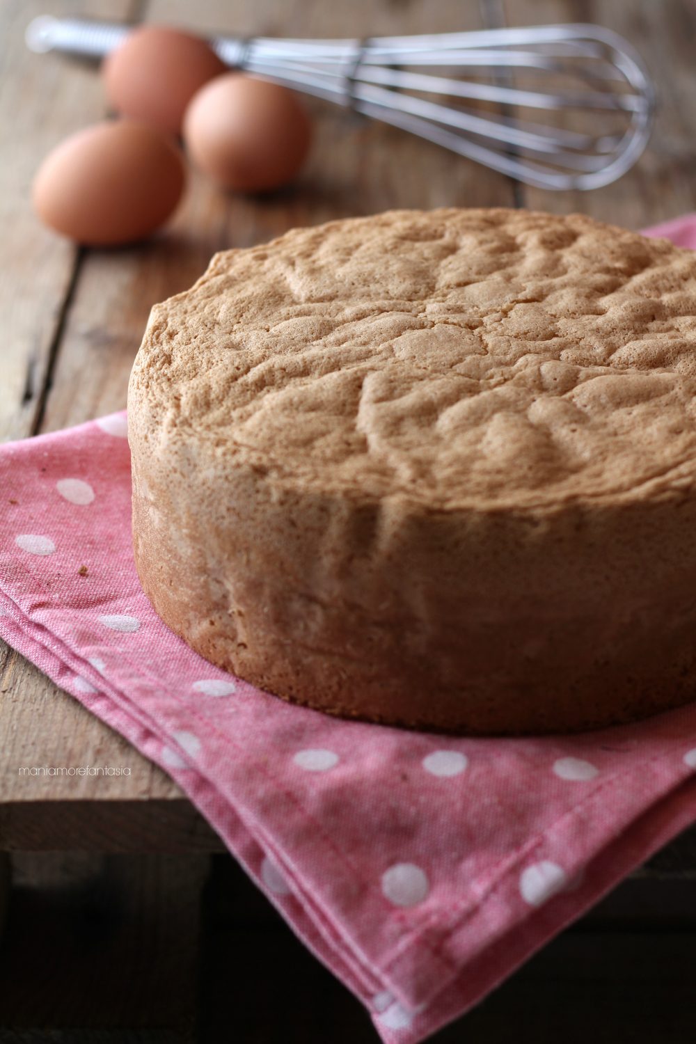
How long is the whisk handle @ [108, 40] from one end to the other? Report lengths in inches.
3.8 in.
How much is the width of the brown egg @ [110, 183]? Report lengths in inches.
1.7 in.
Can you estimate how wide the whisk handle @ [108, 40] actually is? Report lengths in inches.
0.6 in.
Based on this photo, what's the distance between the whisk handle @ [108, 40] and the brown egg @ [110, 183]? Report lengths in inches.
6.1 in.
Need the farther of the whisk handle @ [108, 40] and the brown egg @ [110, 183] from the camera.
The whisk handle.
